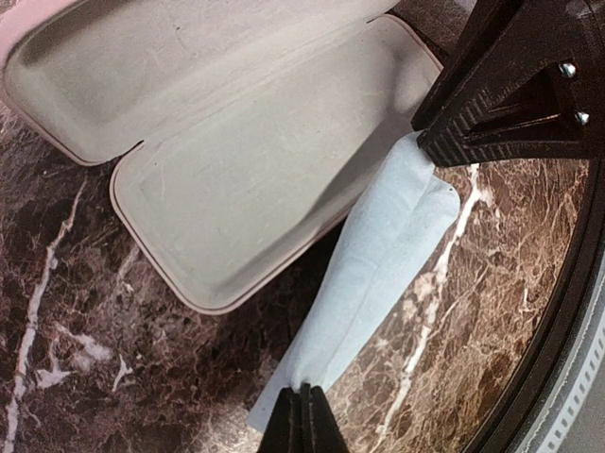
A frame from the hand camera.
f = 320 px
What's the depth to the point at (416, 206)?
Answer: About 139 mm.
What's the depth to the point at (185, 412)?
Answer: Looks like 115 mm.
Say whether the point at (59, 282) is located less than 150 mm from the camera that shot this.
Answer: yes
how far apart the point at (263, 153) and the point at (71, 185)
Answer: Roughly 83 mm in a straight line.
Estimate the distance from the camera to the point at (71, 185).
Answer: The depth is 113 mm.
